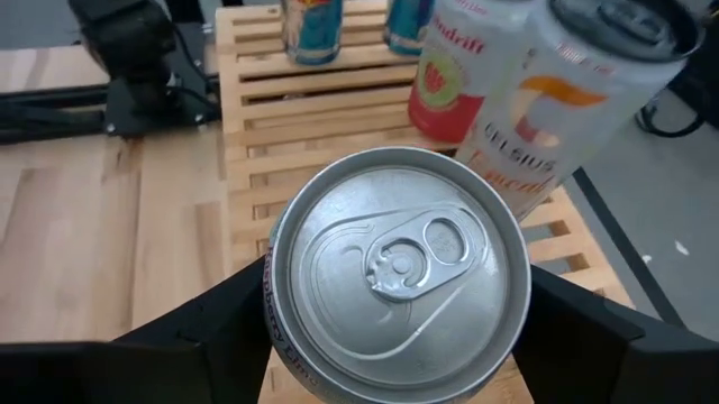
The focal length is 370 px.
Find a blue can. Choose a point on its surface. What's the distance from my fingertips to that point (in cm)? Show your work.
Where the fingertips would meet: at (391, 265), depth ≈ 10.9 cm
Blue can: at (318, 31), depth ≈ 29.8 cm
Forward = object depth − fingertip depth = 29.8 − 10.9 = 18.9 cm
Right of the fingertips ≈ -4.1 cm
Down from the fingertips ≈ -16.0 cm
Total distance = √(forward² + right² + down²) = √(18.9² + (-4.1)² + (-16.0)²) = 25.1 cm
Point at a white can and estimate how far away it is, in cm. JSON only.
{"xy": [610, 46], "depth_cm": 12.2}
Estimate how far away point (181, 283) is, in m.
0.390
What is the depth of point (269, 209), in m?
0.254
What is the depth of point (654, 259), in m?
1.426
